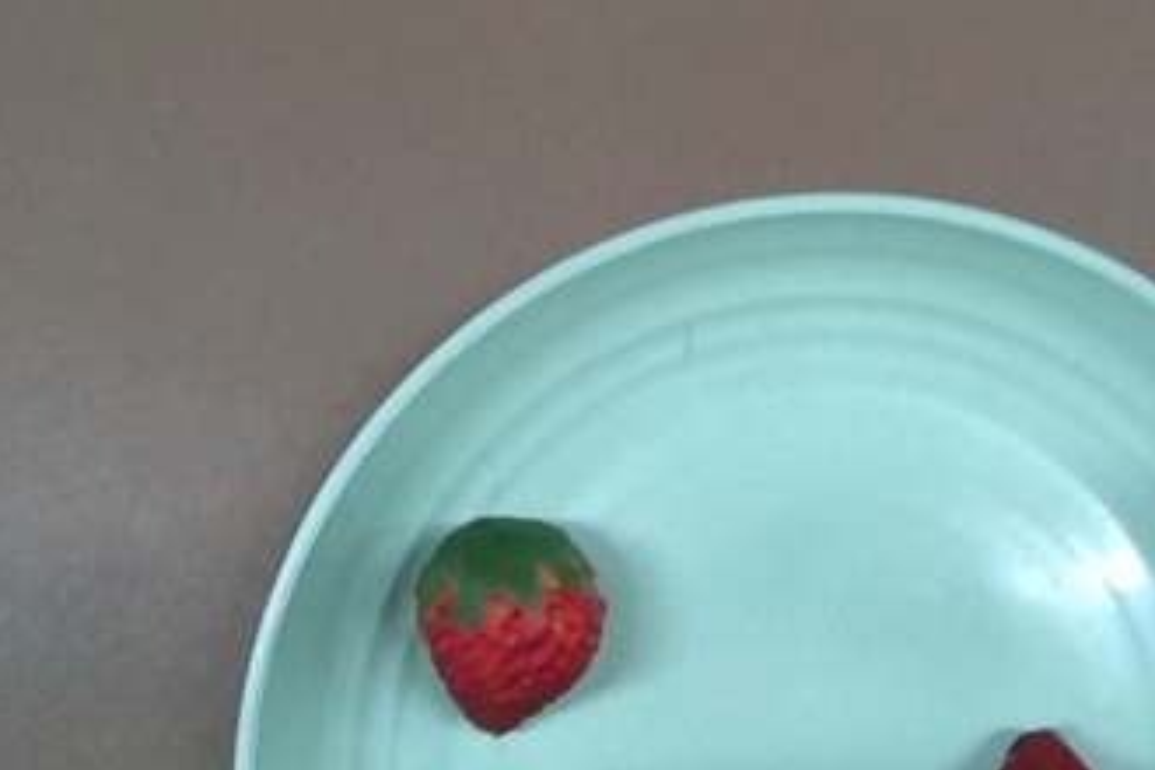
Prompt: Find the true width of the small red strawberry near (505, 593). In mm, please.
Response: 29 millimeters

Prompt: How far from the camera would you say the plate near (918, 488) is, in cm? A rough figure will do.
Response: 25 centimeters

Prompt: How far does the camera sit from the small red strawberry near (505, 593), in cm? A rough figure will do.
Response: 22 centimeters

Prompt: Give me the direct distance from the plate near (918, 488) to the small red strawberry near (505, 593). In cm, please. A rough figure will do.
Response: 8 centimeters

